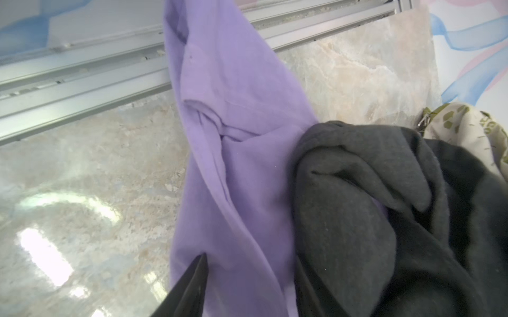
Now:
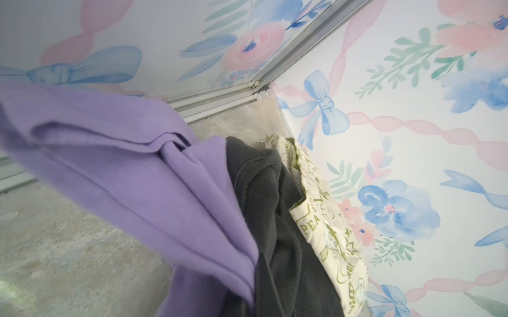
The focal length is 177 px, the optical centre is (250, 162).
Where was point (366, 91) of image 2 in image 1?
out of view
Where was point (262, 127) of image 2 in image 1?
[404, 64]
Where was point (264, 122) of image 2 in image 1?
[406, 54]
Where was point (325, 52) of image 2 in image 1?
out of view
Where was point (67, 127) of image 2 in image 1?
moved
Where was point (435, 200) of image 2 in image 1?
out of view
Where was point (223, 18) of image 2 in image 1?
out of view
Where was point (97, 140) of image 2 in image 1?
moved
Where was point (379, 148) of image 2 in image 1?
out of view
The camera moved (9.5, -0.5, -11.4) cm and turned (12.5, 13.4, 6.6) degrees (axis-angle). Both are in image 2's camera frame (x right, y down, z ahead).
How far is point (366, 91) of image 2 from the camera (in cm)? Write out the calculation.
Same point in image 1: out of view, so can't triangulate
Depth ~ 34.8 cm
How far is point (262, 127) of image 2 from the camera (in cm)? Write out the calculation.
Same point in image 1: (404, 64)
Lens distortion: small, but non-square pixels can throw off triangulation
Depth ~ 39.8 cm
